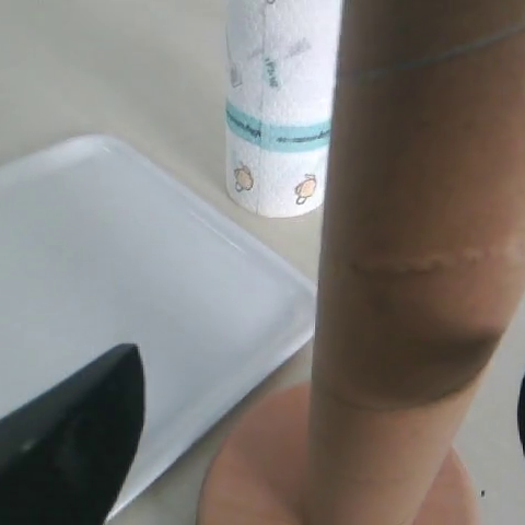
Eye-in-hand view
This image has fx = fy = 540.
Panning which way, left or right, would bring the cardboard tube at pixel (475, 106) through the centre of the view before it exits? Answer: Right.
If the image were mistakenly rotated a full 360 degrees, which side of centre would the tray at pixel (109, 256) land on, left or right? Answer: Left.
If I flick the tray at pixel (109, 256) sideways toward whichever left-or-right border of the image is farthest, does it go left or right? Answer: Right.
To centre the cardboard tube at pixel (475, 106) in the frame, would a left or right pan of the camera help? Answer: Right.
